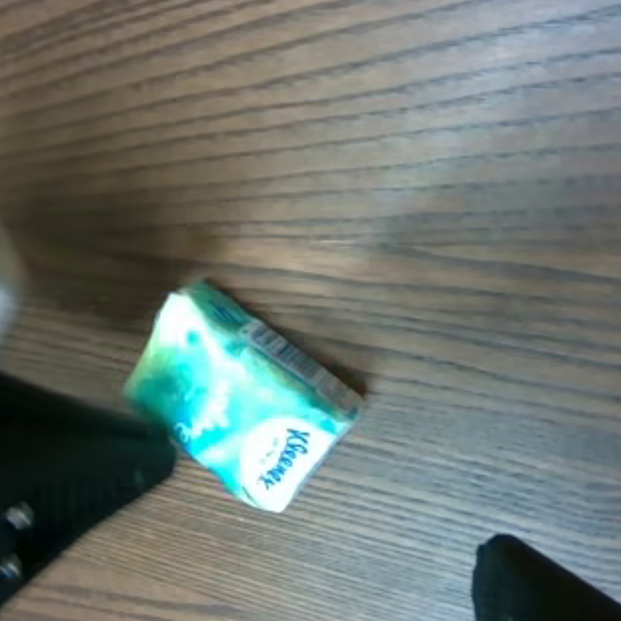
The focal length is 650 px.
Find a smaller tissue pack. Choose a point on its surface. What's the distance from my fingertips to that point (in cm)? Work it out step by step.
Where the fingertips would meet: pixel (233, 566), depth ≈ 9.5 cm
Smaller tissue pack: pixel (255, 409), depth ≈ 21.8 cm
Forward = object depth - fingertip depth = 21.8 - 9.5 = 12.3 cm
Right of the fingertips ≈ 0.7 cm
Down from the fingertips ≈ -0.7 cm
Distance = √(forward² + right² + down²) = √(12.3² + 0.7² + (-0.7)²) = 12.3 cm
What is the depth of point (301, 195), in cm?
22.1
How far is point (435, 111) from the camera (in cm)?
19.6
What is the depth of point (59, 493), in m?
0.203
